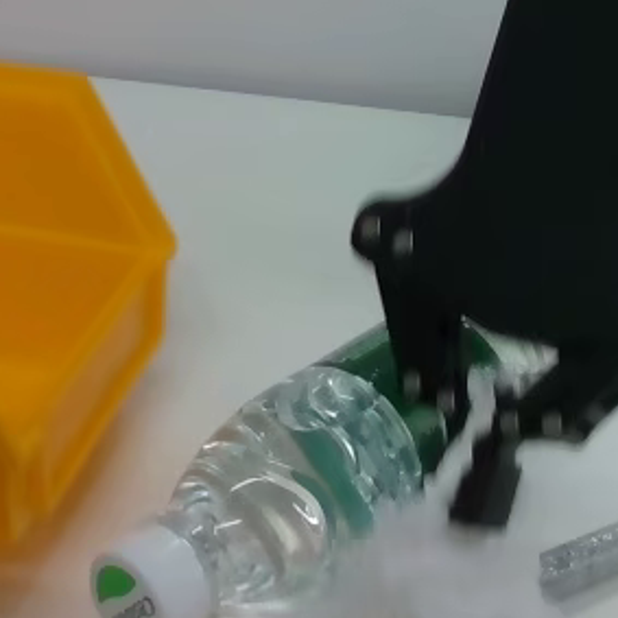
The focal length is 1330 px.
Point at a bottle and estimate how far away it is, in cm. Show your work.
Location: (289, 481)
Opposite edges: (209, 439), (328, 567)
Span in the image = sqrt((328 - 209)^2 + (567 - 439)^2) = 175 px
Real span ≈ 5.0 cm
Distance = focal length * real span / span in the image = 1330 * 5.0 / 175 = 38.0 cm
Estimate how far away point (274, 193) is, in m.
0.677
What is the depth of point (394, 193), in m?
0.682
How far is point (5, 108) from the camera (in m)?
0.468
